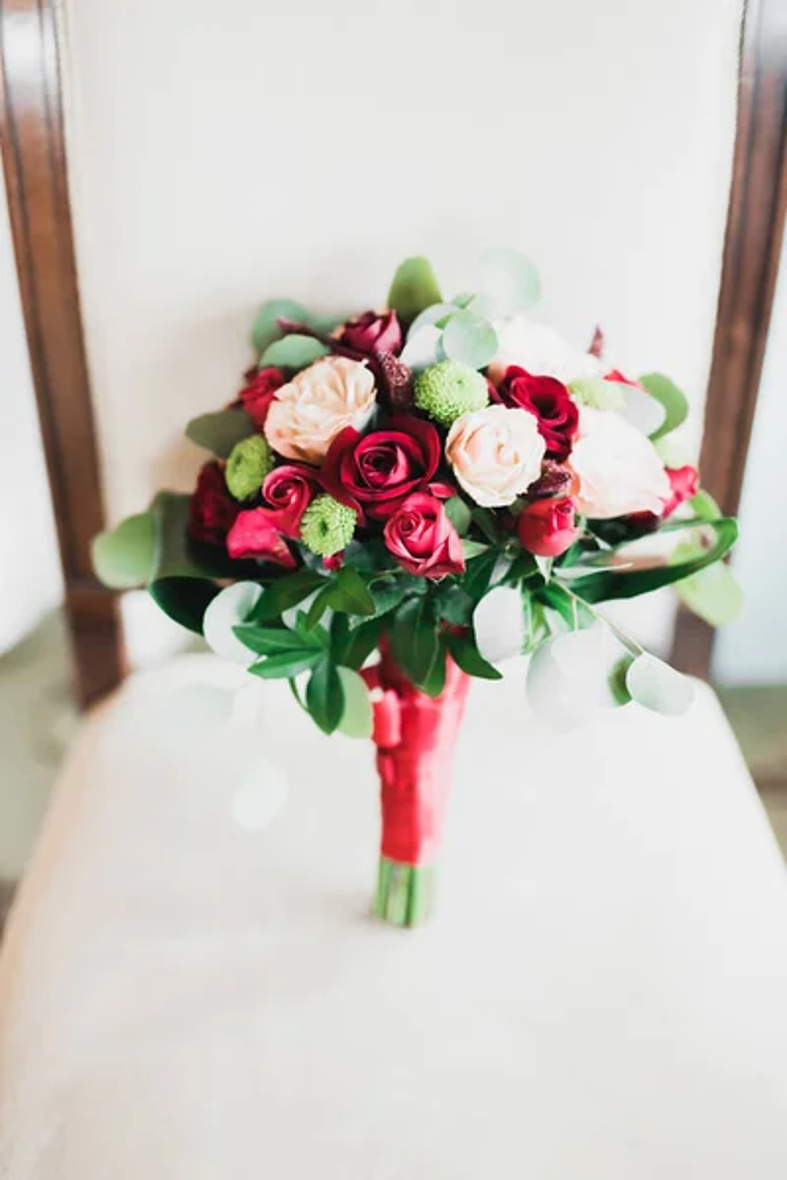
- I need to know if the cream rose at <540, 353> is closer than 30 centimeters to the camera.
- No
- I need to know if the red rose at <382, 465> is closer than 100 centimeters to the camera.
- Yes
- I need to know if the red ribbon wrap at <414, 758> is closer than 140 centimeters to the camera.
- Yes
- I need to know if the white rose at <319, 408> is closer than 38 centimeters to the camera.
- No
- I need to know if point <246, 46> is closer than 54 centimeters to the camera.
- No
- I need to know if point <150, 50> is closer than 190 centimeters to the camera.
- Yes
